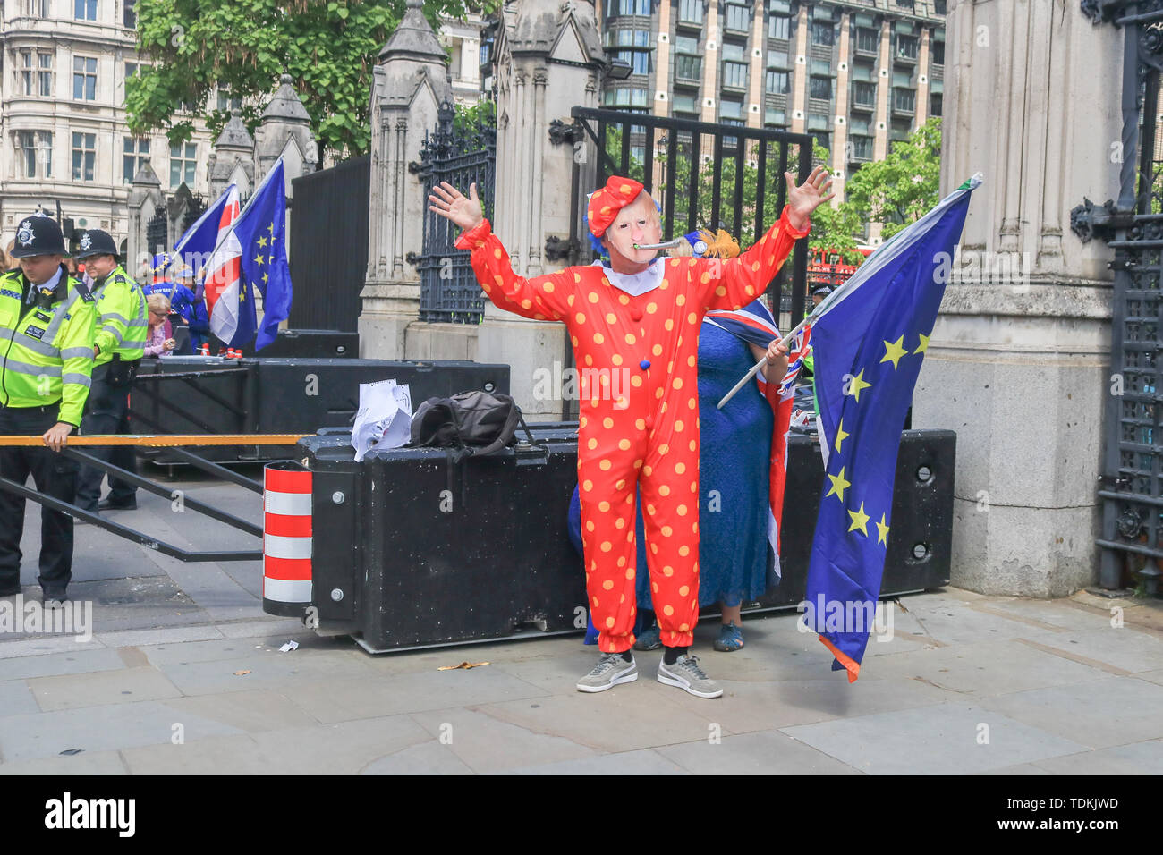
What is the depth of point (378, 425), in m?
5.67
